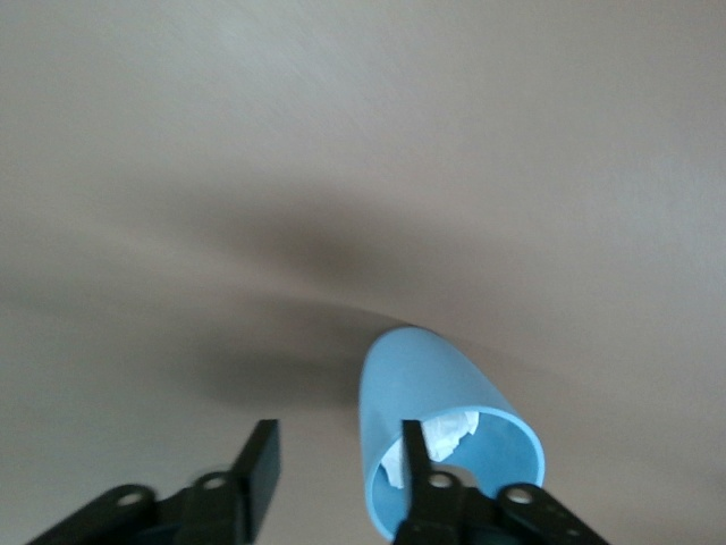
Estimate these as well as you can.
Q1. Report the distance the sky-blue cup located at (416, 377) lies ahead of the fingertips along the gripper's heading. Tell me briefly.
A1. About 5.0cm, forward only.

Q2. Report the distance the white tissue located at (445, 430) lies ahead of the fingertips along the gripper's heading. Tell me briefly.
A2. About 7.5cm, forward only.

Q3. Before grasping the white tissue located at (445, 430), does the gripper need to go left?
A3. No.

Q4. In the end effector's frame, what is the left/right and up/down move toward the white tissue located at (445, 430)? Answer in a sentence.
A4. It's 5.4cm to the right and 2.9cm down in the gripper's frame.

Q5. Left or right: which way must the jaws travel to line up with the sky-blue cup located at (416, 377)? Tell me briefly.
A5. For the sky-blue cup located at (416, 377), it's right.

